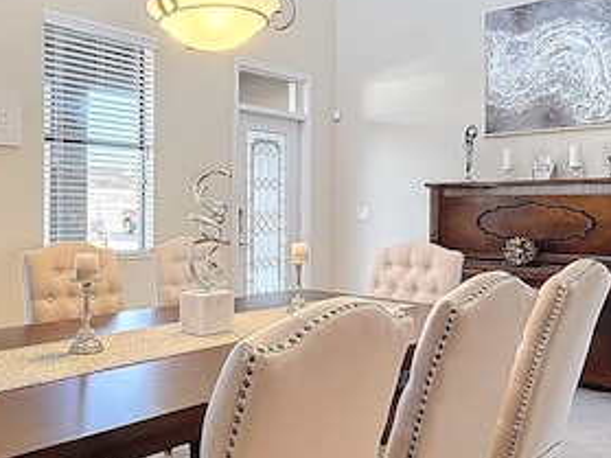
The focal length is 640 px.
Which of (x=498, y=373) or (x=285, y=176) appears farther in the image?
(x=285, y=176)

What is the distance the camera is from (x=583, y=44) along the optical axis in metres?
4.91

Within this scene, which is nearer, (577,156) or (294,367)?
(294,367)

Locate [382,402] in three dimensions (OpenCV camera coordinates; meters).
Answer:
(0.13, 0.31, 1.18)

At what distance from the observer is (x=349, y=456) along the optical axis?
112 centimetres

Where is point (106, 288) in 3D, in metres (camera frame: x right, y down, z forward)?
(-0.93, 0.28, 2.86)

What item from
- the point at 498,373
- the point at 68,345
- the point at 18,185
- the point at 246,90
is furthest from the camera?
the point at 246,90

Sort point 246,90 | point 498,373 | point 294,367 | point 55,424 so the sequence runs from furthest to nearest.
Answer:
point 246,90 → point 498,373 → point 55,424 → point 294,367

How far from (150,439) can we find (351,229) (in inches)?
192

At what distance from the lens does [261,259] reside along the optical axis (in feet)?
18.6

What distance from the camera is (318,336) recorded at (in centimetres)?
96

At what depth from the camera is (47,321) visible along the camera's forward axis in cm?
258

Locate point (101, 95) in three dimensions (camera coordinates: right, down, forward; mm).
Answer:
(-1385, -897, 4178)

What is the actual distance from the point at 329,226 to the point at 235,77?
1765 mm

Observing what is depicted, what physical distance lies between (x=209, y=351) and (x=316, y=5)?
15.4ft

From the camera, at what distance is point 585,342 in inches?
86.6

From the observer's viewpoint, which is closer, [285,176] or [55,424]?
[55,424]

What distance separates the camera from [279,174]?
19.2 feet

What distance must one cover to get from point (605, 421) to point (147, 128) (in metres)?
3.37

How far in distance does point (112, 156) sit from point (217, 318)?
2.38m

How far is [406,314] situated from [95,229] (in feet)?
8.01

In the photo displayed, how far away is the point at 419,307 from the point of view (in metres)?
2.83

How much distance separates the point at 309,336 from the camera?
0.94 m
